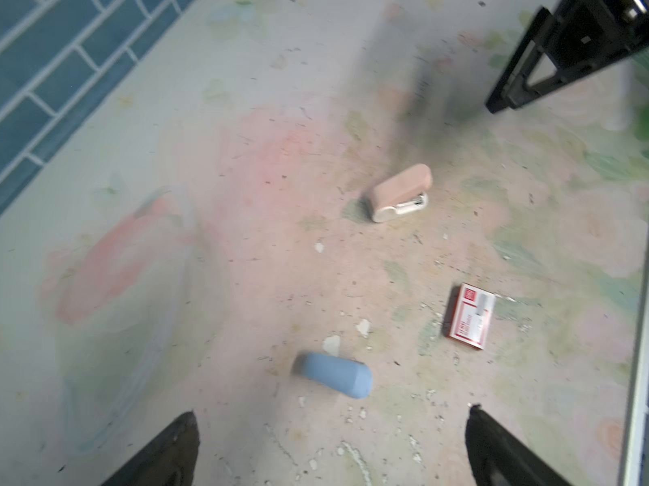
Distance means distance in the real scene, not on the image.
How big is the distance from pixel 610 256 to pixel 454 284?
0.160 metres

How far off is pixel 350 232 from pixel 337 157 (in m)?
0.101

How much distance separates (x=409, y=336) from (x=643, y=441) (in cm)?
20.0

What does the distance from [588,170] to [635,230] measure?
75 mm

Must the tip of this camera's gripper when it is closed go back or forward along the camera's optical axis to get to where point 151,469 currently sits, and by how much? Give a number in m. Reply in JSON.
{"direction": "back", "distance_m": 0.024}

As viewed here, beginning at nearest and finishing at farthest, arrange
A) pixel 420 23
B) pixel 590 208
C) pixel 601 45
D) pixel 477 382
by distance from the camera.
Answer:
pixel 601 45, pixel 477 382, pixel 590 208, pixel 420 23

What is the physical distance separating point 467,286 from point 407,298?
5.8 cm

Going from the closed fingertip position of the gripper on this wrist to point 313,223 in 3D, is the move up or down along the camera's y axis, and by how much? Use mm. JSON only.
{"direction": "up", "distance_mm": 77}

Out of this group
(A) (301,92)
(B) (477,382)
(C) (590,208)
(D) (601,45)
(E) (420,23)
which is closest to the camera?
(D) (601,45)

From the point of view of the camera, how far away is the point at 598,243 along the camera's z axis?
10.90 inches

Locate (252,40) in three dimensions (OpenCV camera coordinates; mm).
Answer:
(-114, -297, 459)

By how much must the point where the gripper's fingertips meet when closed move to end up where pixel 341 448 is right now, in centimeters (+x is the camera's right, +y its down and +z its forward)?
(1.4, 11.0, 13.7)

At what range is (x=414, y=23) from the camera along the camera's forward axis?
438mm

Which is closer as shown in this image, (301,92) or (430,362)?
(430,362)

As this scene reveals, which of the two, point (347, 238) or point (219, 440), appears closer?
point (219, 440)

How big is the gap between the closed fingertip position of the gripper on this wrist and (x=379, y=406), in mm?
175

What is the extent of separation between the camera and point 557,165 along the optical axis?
12.49 inches

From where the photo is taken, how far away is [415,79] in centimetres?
39.2

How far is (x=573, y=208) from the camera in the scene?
0.295 meters

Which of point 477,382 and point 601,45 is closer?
point 601,45

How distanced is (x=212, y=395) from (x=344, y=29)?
50.3cm

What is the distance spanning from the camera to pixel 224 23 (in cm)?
48.4

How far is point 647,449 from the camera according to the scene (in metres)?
0.205

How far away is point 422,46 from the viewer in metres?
0.416

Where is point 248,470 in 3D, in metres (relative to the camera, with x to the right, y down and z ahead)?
(-0.066, 0.186, 0.226)

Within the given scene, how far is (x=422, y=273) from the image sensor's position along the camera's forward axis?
0.281m

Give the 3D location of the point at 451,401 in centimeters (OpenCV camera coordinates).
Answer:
(11.4, 13.4, 23.2)
